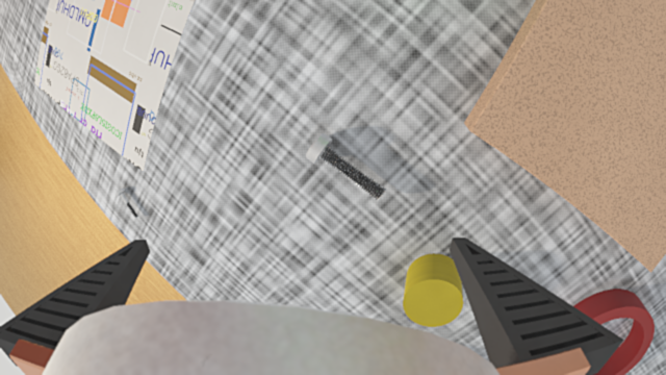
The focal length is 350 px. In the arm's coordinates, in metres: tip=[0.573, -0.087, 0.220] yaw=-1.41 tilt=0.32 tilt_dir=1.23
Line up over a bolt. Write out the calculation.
Bolt: pixel (347, 169)
Where the gripper would land: (364, 151)
Gap right in the picture ≈ -0.008 m
Gap up in the picture ≈ -0.008 m
Picture right, in the arm's axes = (cos(yaw), sin(yaw)) = (cos(-1.41), sin(-1.41)) = (0.160, -0.987)
Picture up, in the arm's axes = (-sin(yaw), cos(yaw)) = (0.987, 0.160)
Move = gap right × picture right + gap up × picture up = -0.008 × (0.160, -0.987) + (-0.008) × (0.987, 0.160) = (-0.009, 0.007) m
Target = tip + move = (0.573, -0.087) + (-0.009, 0.007) = (0.564, -0.080) m
Length of the move = √((-0.009)² + 0.007²) = 0.011 m
Lined up before the move (within 0.02 m)? 0.011 < 0.02, so yes
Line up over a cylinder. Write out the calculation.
Cylinder: pixel (433, 291)
Where the gripper would land: (364, 151)
Gap right in the picture ≈ 0.052 m
Gap up in the picture ≈ -0.076 m
Picture right, in the arm's axes = (cos(yaw), sin(yaw)) = (cos(-1.41), sin(-1.41)) = (0.160, -0.987)
Picture up, in the arm's axes = (-sin(yaw), cos(yaw)) = (0.987, 0.160)
Move = gap right × picture right + gap up × picture up = 0.052 × (0.160, -0.987) + (-0.076) × (0.987, 0.160) = (-0.067, -0.063) m
Target = tip + move = (0.573, -0.087) + (-0.067, -0.063) = (0.506, -0.150) m
Length of the move = √((-0.067)² + (-0.063)²) = 0.092 m
Lined up before the move (within 0.02 m)? 0.092 ≥ 0.02, so no
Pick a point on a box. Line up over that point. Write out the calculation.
Box: pixel (589, 113)
Where the gripper would land: (364, 151)
Gap right in the picture ≈ 0.130 m
Gap up in the picture ≈ 0.040 m
Picture right, in the arm's axes = (cos(yaw), sin(yaw)) = (cos(-1.41), sin(-1.41)) = (0.160, -0.987)
Picture up, in the arm's axes = (-sin(yaw), cos(yaw)) = (0.987, 0.160)
Move = gap right × picture right + gap up × picture up = 0.130 × (0.160, -0.987) + 0.040 × (0.987, 0.160) = (0.060, -0.122) m
Target = tip + move = (0.573, -0.087) + (0.060, -0.122) = (0.633, -0.209) m
Length of the move = √(0.060² + (-0.122)²) = 0.136 m
Lined up before the move (within 0.02 m)? 0.136 ≥ 0.02, so no
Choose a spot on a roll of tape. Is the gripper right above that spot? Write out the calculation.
Roll of tape: pixel (637, 335)
Where the gripper would land: (364, 151)
Gap right in the picture ≈ 0.245 m
Gap up in the picture ≈ -0.130 m
Picture right, in the arm's axes = (cos(yaw), sin(yaw)) = (cos(-1.41), sin(-1.41)) = (0.160, -0.987)
Picture up, in the arm's axes = (-sin(yaw), cos(yaw)) = (0.987, 0.160)
Move = gap right × picture right + gap up × picture up = 0.245 × (0.160, -0.987) + (-0.130) × (0.987, 0.160) = (-0.089, -0.263) m
Target = tip + move = (0.573, -0.087) + (-0.089, -0.263) = (0.484, -0.350) m
Length of the move = √((-0.089)² + (-0.263)²) = 0.278 m
Lined up (within 0.02 m)? 0.278 ≥ 0.02, so no
